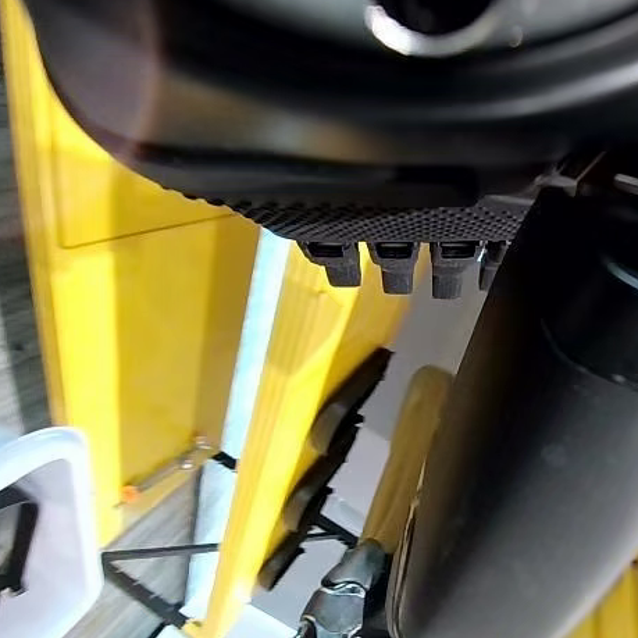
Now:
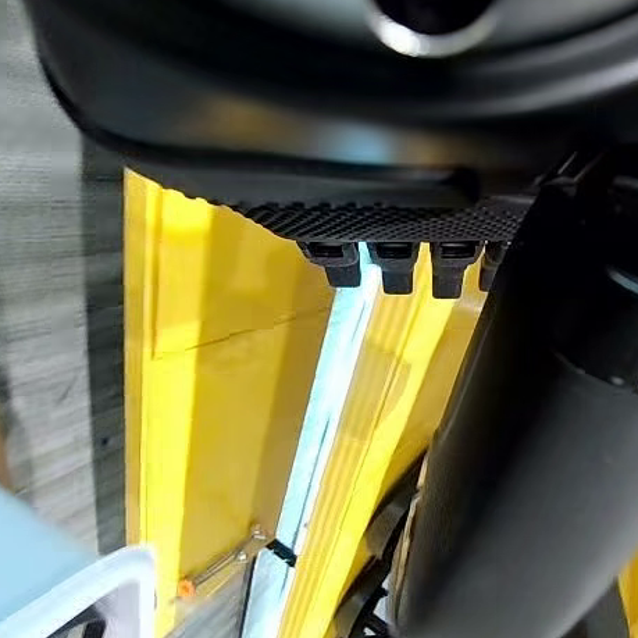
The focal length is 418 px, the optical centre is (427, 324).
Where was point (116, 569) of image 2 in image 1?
[41, 447]
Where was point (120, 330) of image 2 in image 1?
[19, 228]
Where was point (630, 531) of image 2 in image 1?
on the gripper
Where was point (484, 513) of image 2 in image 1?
on the gripper
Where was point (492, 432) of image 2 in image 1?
on the gripper
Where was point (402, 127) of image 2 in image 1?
on the gripper
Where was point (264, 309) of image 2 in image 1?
[190, 207]
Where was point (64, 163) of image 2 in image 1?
out of view
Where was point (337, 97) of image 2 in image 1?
on the gripper
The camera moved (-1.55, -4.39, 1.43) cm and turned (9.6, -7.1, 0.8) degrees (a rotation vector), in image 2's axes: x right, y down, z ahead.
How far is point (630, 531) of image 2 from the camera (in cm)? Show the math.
In image 1: it moves with the camera, so can't triangulate
Depth by eye ≈ 6.1 cm
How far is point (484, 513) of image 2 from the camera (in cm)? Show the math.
In image 1: it moves with the camera, so can't triangulate
Depth by eye ≈ 6.5 cm
